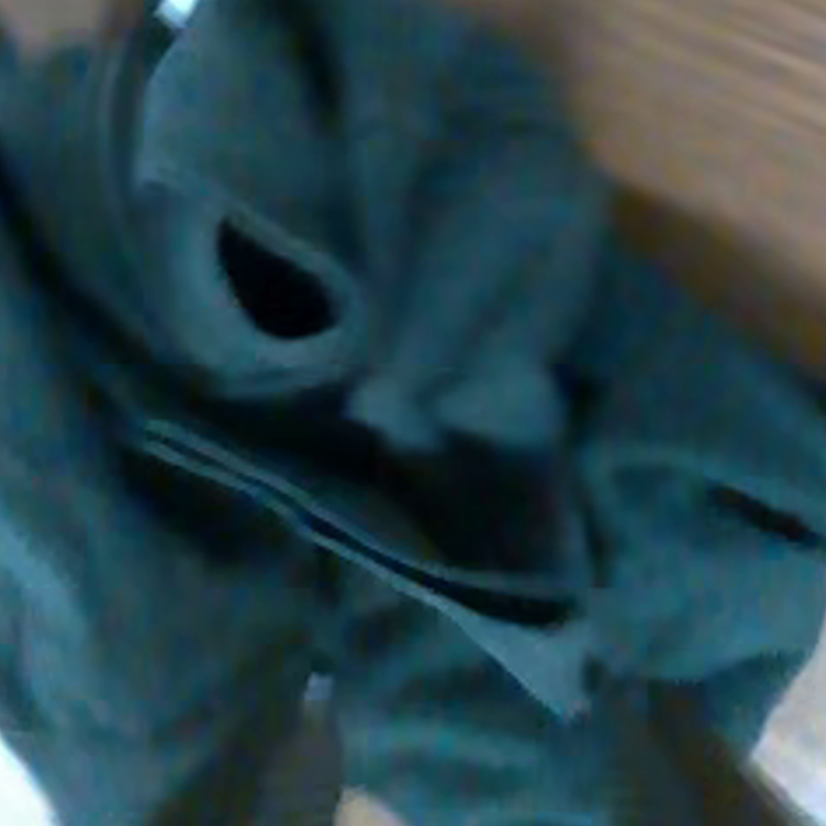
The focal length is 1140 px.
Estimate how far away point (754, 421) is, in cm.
24.0
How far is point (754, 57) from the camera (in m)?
0.271
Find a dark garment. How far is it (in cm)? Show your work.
Pixel: (306, 421)
Edges: (36, 777), (544, 78)
Apparent size = sqrt((544 - 36)**2 + (777 - 78)**2) = 864 px
True size ~ 17.3 cm
Depth = focal length * true size / apparent size = 1140 * 17.3 / 864 = 22.8 cm
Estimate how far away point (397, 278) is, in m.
0.211
